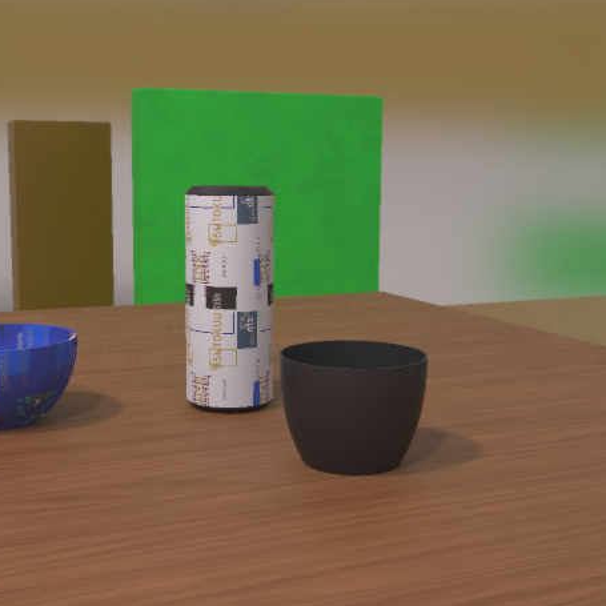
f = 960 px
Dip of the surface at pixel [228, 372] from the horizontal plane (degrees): 90
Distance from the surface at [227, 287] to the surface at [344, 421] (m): 0.141
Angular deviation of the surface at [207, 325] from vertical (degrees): 0
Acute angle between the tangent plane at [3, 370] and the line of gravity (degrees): 7
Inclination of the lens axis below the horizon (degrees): 8
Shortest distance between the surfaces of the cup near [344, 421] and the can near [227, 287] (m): 0.066
